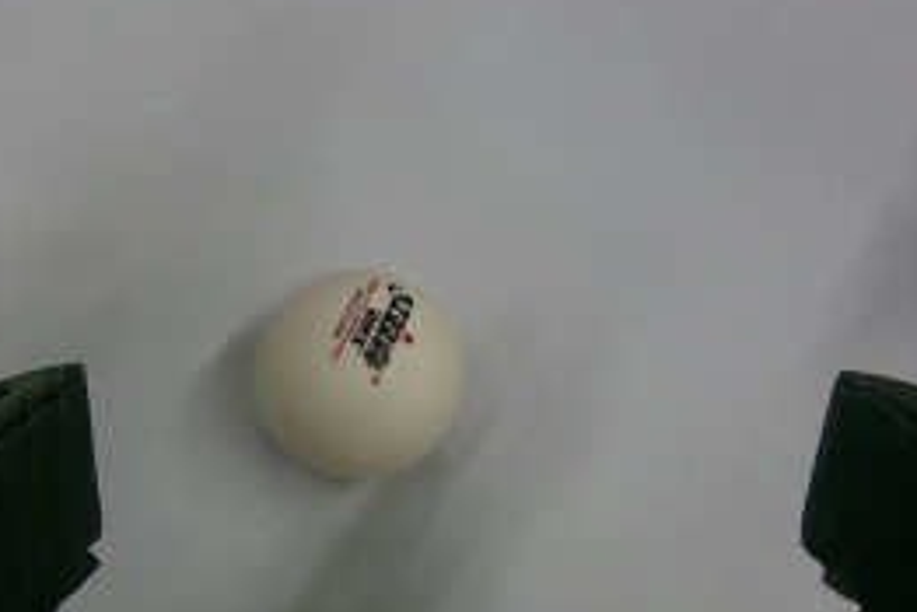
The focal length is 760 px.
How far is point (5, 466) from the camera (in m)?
0.073
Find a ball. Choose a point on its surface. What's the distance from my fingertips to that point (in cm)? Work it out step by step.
Where the fingertips would meet: pixel (450, 414), depth ~ 11.2 cm
Ball: pixel (362, 372), depth ~ 12.8 cm
Forward = object depth - fingertip depth = 12.8 - 11.2 = 1.6 cm
Right of the fingertips ~ -1.3 cm
Down from the fingertips ~ -0.6 cm
Total distance = sqrt(forward**2 + right**2 + down**2) = sqrt(1.6**2 + (-1.3)**2 + (-0.6)**2) = 2.1 cm
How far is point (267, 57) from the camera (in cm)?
19.2
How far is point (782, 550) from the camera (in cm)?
17.0
